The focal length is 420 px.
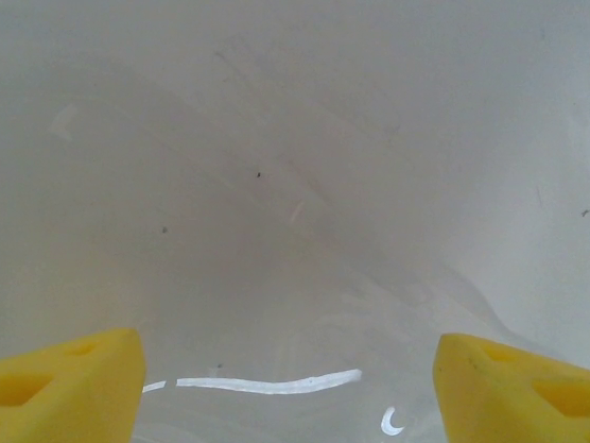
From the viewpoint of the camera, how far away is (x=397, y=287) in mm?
123

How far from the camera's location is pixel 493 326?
0.452 ft

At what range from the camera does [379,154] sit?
11.4 cm

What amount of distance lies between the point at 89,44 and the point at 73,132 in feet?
0.064

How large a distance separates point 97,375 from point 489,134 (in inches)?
4.68

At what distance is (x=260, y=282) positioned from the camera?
0.361ft

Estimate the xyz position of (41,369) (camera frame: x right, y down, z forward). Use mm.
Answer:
(-44, 26, 71)

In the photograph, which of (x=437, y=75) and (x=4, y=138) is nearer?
(x=4, y=138)

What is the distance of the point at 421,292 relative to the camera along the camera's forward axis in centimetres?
12.6

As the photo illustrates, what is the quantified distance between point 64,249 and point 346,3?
0.091 metres

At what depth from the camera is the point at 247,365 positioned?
0.371 feet

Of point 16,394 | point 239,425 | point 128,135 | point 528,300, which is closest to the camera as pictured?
point 16,394

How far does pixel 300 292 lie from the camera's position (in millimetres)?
114

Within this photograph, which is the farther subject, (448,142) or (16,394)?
(448,142)

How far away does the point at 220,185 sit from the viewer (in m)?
0.103

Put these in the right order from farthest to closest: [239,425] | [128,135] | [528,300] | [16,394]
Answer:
[528,300], [239,425], [128,135], [16,394]

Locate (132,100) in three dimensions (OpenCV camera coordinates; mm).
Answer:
(-37, -27, 93)

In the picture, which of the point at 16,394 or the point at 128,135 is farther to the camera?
the point at 128,135

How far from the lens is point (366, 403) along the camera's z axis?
127 mm

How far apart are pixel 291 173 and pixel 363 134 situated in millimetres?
23

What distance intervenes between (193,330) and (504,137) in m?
0.106

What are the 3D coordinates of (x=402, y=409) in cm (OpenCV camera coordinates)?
(3.4, 6.0, 13.2)

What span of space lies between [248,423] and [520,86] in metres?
0.126
